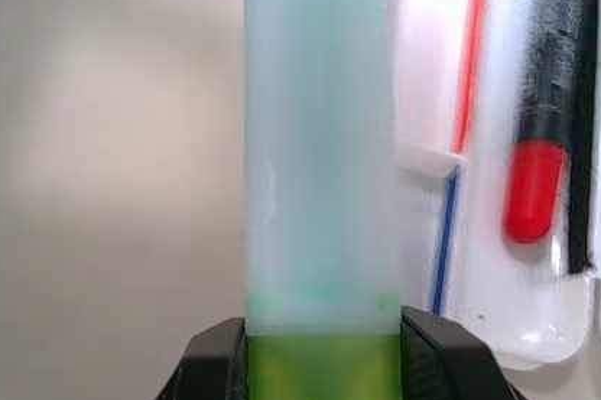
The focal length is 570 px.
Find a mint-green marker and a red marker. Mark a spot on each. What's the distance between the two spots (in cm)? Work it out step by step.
Mint-green marker: at (322, 270), depth ≈ 8.7 cm
Red marker: at (564, 7), depth ≈ 20.6 cm
Offset in the image plane ≈ 13.9 cm
Depth offset = 20.6 - 8.7 = 11.9 cm
Total distance = √(offset in the image plane² + depth offset²) = √(13.9² + 11.9²) = 18.3 cm
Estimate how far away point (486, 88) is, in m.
0.212
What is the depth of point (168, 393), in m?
0.070
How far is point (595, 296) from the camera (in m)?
0.194
